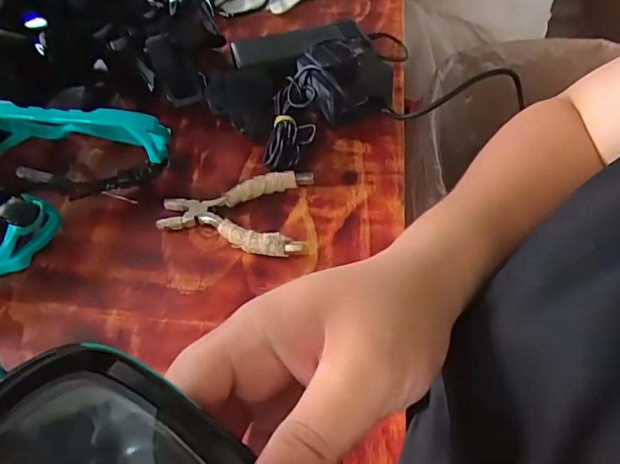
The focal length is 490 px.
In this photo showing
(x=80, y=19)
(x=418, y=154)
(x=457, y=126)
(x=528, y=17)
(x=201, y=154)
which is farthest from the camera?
(x=528, y=17)

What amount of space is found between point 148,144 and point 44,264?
0.131m

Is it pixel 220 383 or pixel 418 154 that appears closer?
pixel 220 383

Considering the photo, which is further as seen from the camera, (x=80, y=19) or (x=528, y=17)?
(x=528, y=17)

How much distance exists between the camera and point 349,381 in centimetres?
15.5

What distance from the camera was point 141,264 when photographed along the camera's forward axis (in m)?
0.394

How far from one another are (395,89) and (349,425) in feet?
1.429

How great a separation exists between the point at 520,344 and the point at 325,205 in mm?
272

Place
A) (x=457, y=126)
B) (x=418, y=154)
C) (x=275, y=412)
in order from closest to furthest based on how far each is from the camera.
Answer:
(x=275, y=412)
(x=418, y=154)
(x=457, y=126)

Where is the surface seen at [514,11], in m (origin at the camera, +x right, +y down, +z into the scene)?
(0.434, -0.468, 1.049)

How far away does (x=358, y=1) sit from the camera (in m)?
0.703

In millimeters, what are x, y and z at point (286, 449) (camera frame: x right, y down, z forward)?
(-7, 66, 150)

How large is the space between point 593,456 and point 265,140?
1.327ft

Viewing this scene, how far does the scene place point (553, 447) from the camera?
147 millimetres

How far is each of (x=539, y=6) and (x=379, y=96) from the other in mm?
776

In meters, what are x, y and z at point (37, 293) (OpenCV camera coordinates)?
(-0.211, 0.048, 0.383)

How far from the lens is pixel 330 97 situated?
1.543 ft

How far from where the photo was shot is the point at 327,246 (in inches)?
15.41

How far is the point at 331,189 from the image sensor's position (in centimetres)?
43.8

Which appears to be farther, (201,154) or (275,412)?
(201,154)

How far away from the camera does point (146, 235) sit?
419 mm

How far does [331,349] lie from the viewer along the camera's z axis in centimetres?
16.3

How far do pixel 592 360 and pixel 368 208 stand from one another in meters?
0.281
